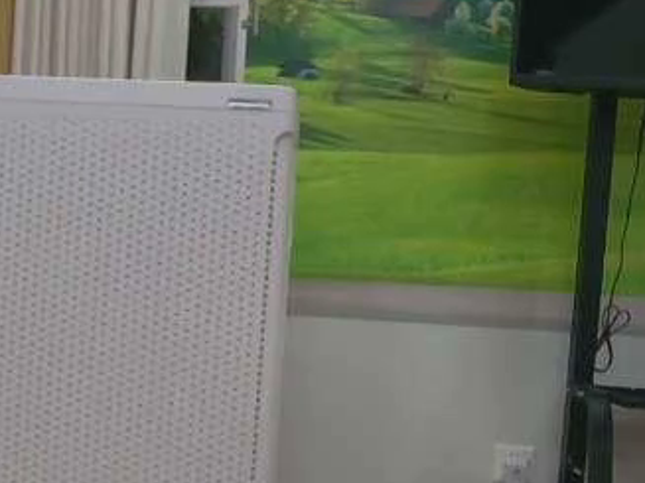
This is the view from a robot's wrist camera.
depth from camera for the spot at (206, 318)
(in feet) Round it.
~4 feet
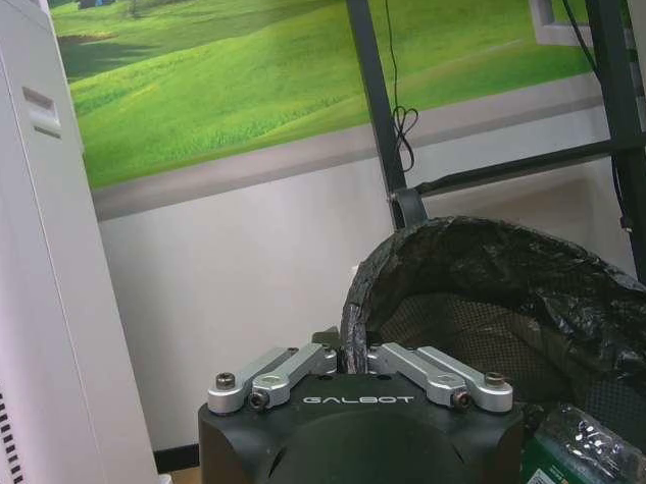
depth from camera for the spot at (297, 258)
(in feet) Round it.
~3 feet
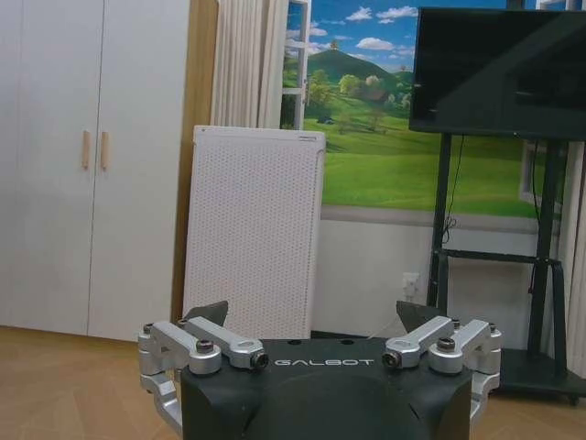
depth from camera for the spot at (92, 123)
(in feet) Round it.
~5 feet
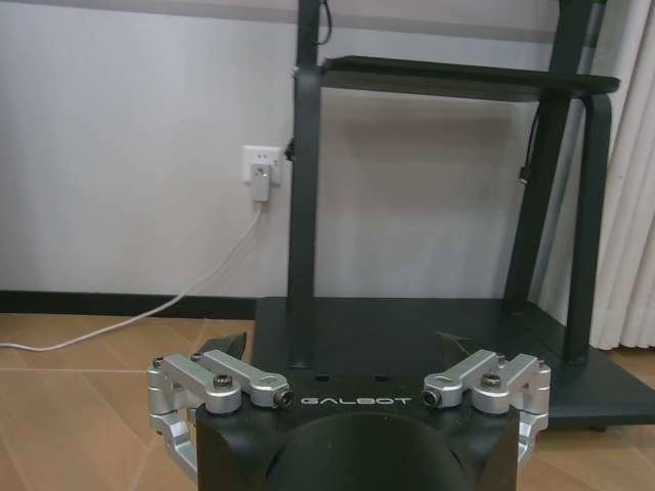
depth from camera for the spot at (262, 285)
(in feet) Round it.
~3 feet
